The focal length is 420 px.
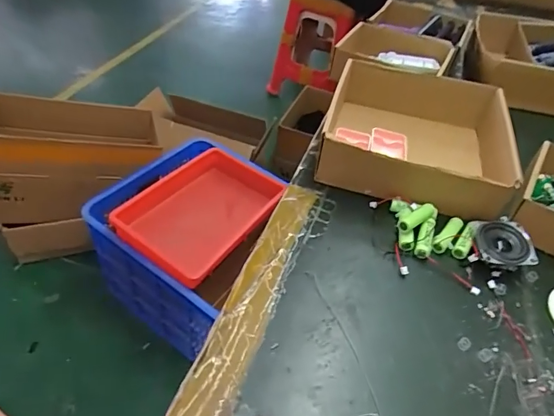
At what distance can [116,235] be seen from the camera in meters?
0.873

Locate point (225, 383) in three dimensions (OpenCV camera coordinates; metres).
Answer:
(-0.040, 0.135, 0.322)

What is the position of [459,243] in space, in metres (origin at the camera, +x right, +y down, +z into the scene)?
(0.185, 0.036, 0.422)

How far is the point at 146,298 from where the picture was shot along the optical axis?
0.963 meters

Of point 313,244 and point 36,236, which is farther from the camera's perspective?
point 36,236

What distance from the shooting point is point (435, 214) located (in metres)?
0.447

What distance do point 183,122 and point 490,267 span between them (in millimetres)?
1076

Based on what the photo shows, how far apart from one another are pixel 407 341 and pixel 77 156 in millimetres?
902

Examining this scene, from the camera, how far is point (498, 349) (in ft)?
1.172

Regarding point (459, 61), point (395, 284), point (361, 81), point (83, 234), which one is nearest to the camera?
point (395, 284)

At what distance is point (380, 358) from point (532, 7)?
3.119ft

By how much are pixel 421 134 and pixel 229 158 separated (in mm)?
569

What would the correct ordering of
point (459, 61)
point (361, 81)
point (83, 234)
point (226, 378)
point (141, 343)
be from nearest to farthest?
point (226, 378) < point (361, 81) < point (459, 61) < point (141, 343) < point (83, 234)

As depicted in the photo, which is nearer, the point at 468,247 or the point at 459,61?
the point at 468,247

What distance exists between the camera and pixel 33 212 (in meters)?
1.033

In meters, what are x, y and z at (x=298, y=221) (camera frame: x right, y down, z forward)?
(0.023, 0.015, 0.442)

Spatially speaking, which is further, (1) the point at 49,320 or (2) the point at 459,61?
(1) the point at 49,320

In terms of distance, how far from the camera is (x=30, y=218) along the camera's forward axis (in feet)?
3.423

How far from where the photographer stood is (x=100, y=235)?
0.913m

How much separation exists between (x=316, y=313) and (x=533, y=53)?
563mm

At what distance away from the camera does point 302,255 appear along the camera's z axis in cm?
41.2

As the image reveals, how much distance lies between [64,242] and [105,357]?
0.331 meters

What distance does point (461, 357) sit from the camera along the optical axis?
0.352 metres
